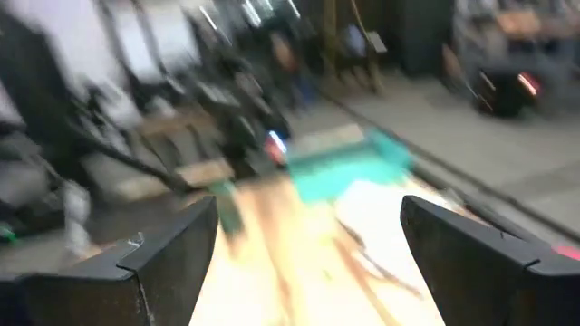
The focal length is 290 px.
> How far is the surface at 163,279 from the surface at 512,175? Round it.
That's roughly 202 centimetres.
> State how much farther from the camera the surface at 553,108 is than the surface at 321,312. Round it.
Looks like 170 centimetres.
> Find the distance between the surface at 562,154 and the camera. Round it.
Somewhere near 172 centimetres.
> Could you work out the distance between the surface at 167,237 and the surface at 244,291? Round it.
About 35 centimetres apart.
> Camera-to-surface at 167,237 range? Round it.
7 centimetres.
